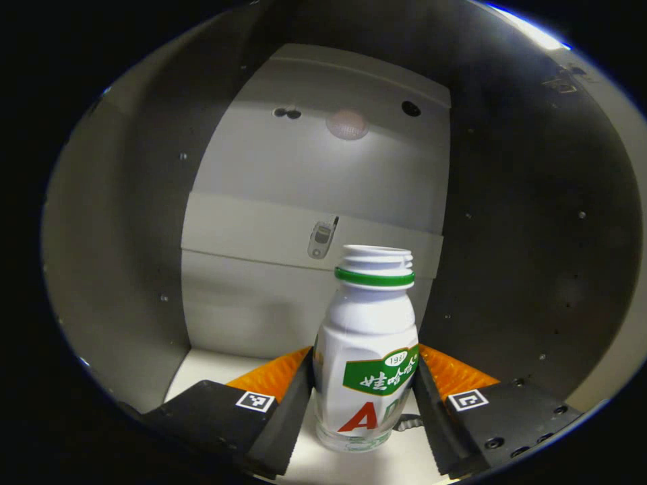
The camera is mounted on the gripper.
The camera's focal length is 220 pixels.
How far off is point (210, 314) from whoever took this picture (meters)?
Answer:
0.244 meters
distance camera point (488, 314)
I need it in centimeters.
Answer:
18.2 centimeters
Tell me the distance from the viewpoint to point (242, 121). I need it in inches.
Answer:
8.9 inches
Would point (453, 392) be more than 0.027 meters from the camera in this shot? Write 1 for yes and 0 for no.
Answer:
1
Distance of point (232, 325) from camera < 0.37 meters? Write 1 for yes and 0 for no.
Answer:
1
